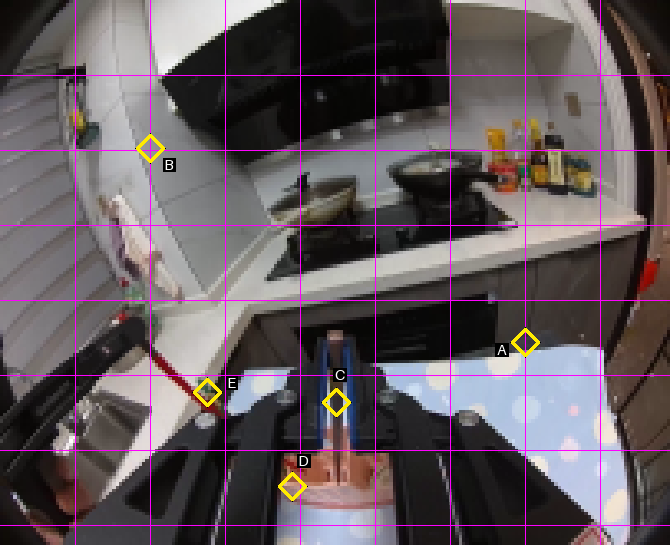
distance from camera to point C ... 117 millimeters.
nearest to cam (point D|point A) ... Point D.
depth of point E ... 232 millimeters.
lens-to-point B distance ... 543 millimeters.
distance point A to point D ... 417 millimeters.
